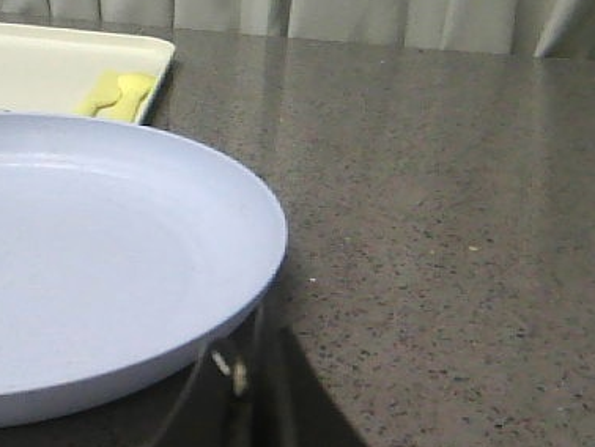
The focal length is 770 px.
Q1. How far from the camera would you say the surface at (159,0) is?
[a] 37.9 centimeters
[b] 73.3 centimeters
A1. [b] 73.3 centimeters

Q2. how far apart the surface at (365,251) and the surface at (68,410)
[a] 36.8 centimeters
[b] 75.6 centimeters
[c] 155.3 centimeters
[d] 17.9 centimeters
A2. [d] 17.9 centimeters

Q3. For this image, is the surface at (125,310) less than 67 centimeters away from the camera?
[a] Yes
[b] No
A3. [a] Yes

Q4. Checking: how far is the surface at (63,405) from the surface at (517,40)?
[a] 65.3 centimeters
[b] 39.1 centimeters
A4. [a] 65.3 centimeters

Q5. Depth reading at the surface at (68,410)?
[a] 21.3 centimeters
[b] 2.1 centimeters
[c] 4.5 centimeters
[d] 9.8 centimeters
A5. [a] 21.3 centimeters

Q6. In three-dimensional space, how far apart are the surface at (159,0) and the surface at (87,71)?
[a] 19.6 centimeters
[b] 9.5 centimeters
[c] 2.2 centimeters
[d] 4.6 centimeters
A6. [a] 19.6 centimeters

